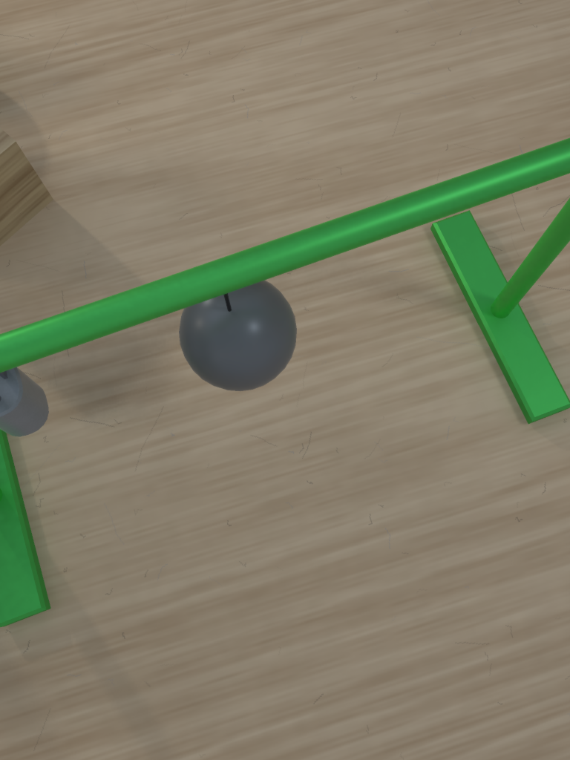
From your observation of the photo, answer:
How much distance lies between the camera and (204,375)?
0.981 ft

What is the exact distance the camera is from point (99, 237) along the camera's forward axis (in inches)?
19.04

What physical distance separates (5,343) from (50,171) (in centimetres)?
31.3

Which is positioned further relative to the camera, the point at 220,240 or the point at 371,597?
the point at 220,240

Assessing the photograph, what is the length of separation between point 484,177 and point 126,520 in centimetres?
30.3

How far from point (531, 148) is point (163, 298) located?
0.382 m

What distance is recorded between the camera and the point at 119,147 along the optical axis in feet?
1.662

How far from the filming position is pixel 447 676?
39.3cm

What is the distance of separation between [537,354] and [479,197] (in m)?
0.213

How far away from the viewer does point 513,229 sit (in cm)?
48.0

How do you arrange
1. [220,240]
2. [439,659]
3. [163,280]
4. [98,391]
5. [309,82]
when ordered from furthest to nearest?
[309,82] → [220,240] → [98,391] → [439,659] → [163,280]

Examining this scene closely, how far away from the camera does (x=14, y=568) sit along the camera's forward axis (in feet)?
1.324

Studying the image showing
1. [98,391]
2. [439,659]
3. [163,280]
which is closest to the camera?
[163,280]

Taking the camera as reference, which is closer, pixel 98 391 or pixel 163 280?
pixel 163 280

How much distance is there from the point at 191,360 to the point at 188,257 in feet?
0.657

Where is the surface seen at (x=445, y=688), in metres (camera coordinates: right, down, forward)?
(0.098, 0.188, 0.391)

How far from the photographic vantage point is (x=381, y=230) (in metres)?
0.253

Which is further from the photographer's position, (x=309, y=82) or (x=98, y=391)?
(x=309, y=82)

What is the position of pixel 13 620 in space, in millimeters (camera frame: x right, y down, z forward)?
(-168, 149, 396)

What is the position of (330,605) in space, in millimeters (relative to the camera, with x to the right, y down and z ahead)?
(29, 143, 406)

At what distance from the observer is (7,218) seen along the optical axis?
46.9 cm

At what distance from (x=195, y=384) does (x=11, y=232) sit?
0.186 metres

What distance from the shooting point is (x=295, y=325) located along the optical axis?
30.4cm
